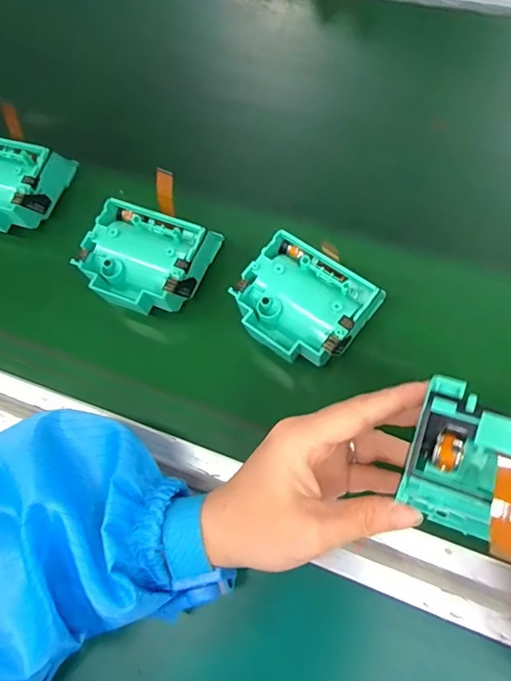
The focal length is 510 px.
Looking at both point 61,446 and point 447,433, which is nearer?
point 447,433

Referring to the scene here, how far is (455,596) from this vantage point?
27.3cm

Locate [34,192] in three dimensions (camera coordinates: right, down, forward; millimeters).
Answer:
(-161, -108, 368)

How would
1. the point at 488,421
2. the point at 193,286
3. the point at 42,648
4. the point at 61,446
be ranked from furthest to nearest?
the point at 193,286 > the point at 61,446 > the point at 42,648 > the point at 488,421

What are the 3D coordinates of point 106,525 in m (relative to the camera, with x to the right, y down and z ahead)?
(-0.070, 0.087, 0.239)

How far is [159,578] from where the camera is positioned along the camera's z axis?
0.825ft

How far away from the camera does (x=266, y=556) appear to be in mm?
235

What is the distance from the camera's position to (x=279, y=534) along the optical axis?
230 mm

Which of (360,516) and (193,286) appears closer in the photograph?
(360,516)

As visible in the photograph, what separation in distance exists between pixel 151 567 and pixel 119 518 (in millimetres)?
29

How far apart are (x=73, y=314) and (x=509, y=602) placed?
33.0 centimetres

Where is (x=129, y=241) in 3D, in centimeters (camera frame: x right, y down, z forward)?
(-8.4, -6.5, 33.7)

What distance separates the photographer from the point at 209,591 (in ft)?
0.827

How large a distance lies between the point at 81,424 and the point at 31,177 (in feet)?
0.631

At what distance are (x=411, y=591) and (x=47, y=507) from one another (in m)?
0.196

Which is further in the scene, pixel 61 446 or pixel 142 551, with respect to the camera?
pixel 61 446

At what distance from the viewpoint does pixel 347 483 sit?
27.1cm

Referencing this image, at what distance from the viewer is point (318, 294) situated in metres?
0.307

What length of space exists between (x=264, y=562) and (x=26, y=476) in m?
0.125

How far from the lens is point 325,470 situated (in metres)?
0.264

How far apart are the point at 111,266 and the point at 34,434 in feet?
0.385

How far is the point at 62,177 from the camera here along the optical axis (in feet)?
1.289

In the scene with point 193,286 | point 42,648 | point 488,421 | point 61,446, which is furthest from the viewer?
point 193,286
